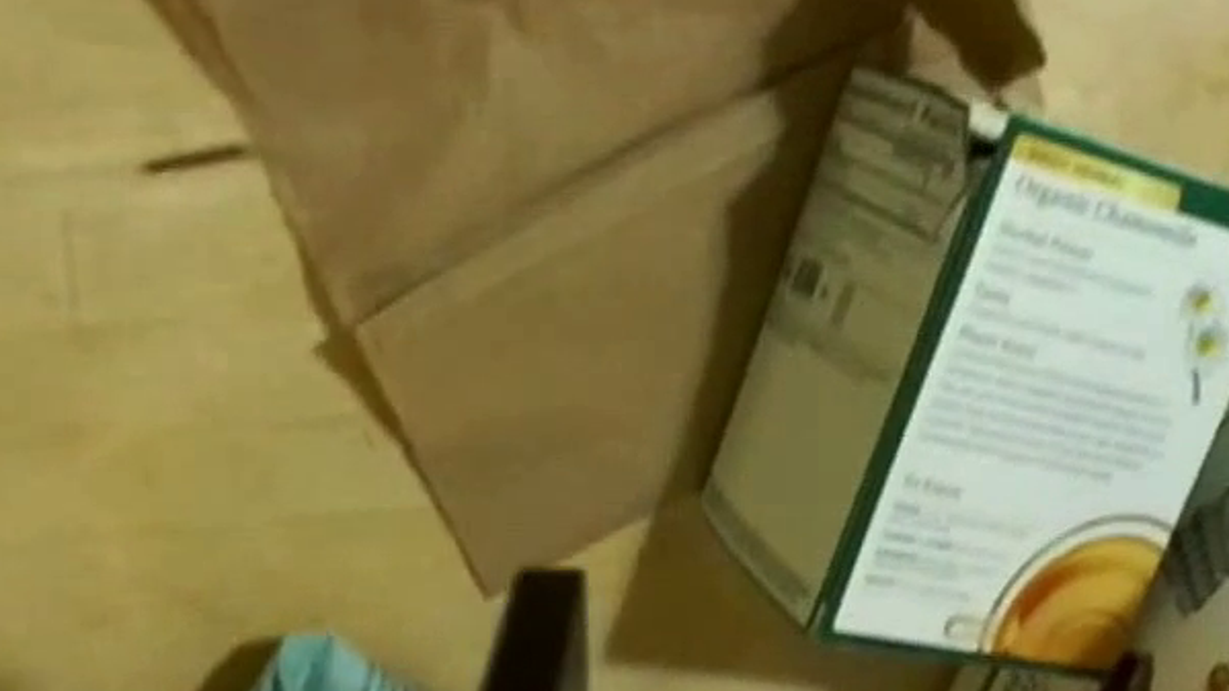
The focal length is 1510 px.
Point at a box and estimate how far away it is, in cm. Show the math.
Location: (1028, 283)
Edges: (902, 647), (1082, 139)
Size in pixels = √((1082 − 902)² + (647 − 139)²) = 539 px
Physical size ≈ 10.8 cm
Distance = focal length × physical size / size in pixels = 1510 × 10.8 / 539 = 30.3 cm
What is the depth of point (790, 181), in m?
0.339
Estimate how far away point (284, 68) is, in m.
0.296
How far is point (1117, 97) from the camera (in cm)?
36.2
